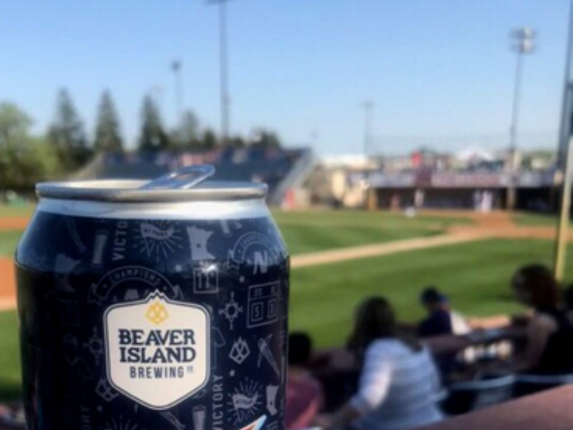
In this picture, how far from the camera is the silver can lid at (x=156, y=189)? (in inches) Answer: The camera is 11.7 in from the silver can lid at (x=156, y=189).
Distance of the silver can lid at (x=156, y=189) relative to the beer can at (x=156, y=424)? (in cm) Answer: My estimate is 5.5 cm.
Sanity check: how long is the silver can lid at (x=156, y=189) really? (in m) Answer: Probably 0.055 m.
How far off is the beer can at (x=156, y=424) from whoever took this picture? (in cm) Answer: I'd say 30.0 cm.
